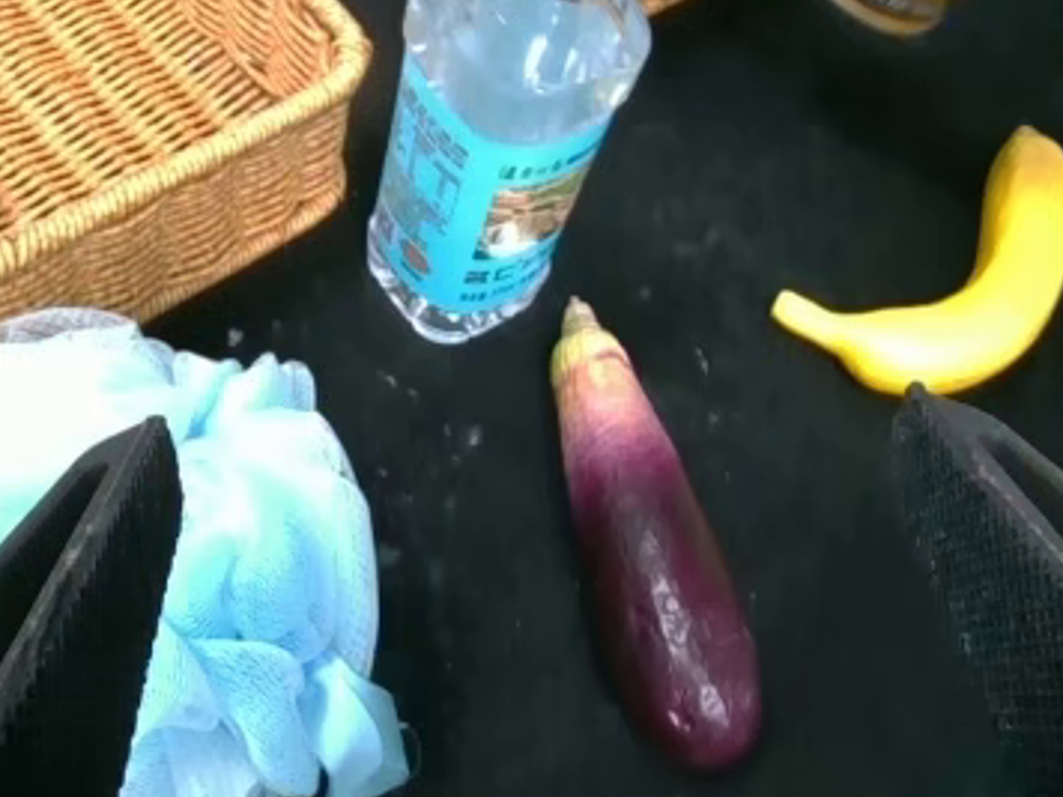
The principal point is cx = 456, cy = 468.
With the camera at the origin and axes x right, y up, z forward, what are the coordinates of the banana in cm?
(18.9, 4.9, 37.0)
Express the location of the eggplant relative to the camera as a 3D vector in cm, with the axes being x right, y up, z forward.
(6.7, -5.7, 28.3)
